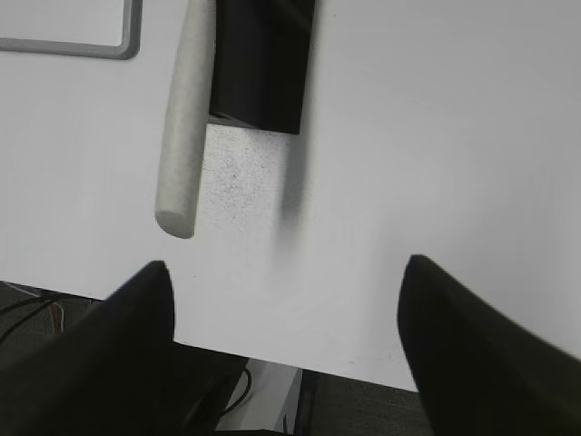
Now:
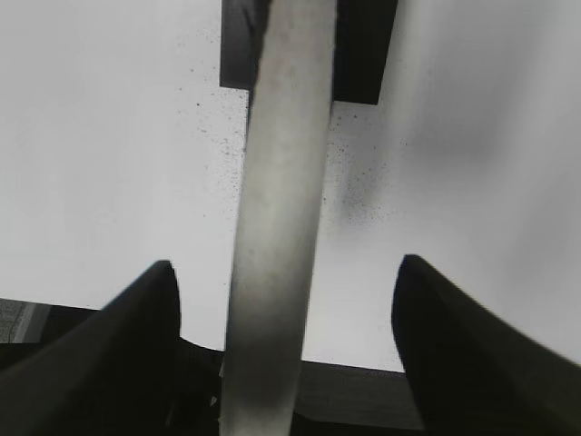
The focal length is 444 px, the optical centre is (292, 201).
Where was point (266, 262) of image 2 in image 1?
[181, 94]
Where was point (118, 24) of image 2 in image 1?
[151, 87]
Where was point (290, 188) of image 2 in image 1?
[194, 60]
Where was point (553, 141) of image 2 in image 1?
[417, 162]
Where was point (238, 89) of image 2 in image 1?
[215, 124]
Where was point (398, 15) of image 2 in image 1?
[310, 83]
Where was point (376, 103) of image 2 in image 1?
[298, 133]
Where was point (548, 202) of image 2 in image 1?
[424, 208]
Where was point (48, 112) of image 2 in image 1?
[99, 139]
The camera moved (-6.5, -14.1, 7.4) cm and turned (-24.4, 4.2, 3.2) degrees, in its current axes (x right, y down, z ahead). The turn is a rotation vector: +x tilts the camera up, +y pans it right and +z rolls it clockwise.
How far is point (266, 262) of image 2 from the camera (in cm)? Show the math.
Same point in image 1: (181, 94)
Lens distortion: small
Without the rotation = (181, 94) rotated by (24.4, -4.2, -3.2) degrees = (101, -142)
Disparity in y = -142 − 262 = -404 px
Pixels from centre = -142 − 201 = -343 px
Depth = (focal length × move down − pixels from centre × move ahead) / disparity = (444 × (-14.1) − (-343) × 7.4) / (-404) = (-6260.4 − (-2538.2)) / (-404) = -3722.2 / (-404) = 9.2 cm
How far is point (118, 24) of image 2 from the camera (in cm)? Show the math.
Same point in image 1: (151, 87)
Lens distortion: small
Without the rotation = (151, 87) rotated by (24.4, -4.2, -3.2) degrees = (60, -152)
Disparity in y = -152 − 24 = -176 px
Pixels from centre = -152 − 201 = -353 px
Depth = (focal length × move down − pixels from centre × move ahead) / disparity = (444 × (-14.1) − (-353) × 7.4) / (-176) = (-6260.4 − (-2612.2)) / (-176) = -3648.2 / (-176) = 20.7 cm
